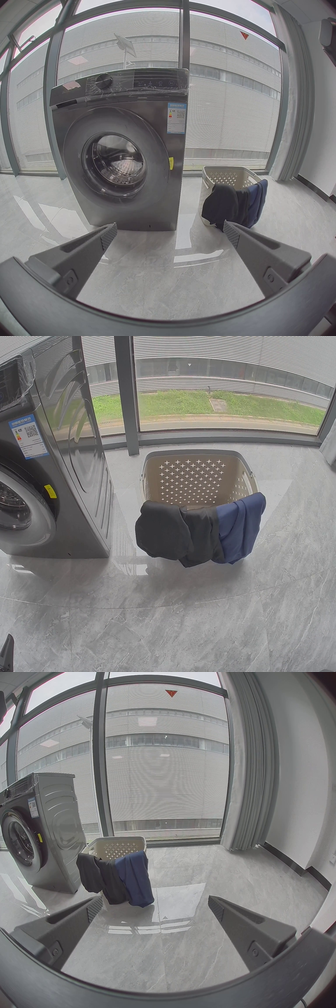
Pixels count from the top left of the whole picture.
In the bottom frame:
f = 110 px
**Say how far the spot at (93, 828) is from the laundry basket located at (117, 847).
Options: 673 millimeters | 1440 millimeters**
673 millimeters

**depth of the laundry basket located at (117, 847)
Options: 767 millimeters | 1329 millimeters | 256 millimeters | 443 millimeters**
767 millimeters

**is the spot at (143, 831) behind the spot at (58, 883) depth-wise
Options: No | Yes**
Yes

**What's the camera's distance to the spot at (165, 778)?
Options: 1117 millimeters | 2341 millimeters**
1117 millimeters

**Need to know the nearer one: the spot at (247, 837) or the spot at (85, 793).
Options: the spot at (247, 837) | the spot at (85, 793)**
the spot at (85, 793)

